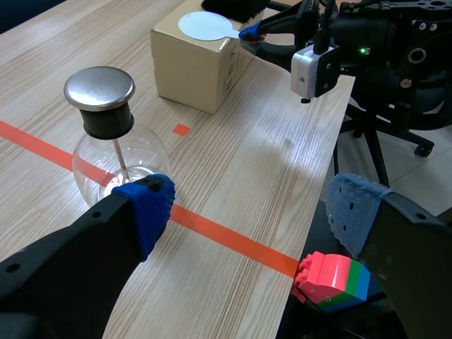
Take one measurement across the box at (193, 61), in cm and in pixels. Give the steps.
Actual size ≈ 13.1 cm
Opposite edges: (158, 23), (225, 96)
Size in pixels = √((225 - 158)² + (96 - 23)²) = 99 px
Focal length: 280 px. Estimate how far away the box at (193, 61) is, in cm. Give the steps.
Distance = focal length · actual size / size in pixels = 280 · 13.1 / 99 = 37.1 cm
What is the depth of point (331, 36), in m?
0.258
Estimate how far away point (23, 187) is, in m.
0.319
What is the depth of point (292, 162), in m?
0.377
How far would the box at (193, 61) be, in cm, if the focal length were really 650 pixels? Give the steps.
Distance = focal length · actual size / size in pixels = 650 · 13.1 / 99 = 86.0 cm
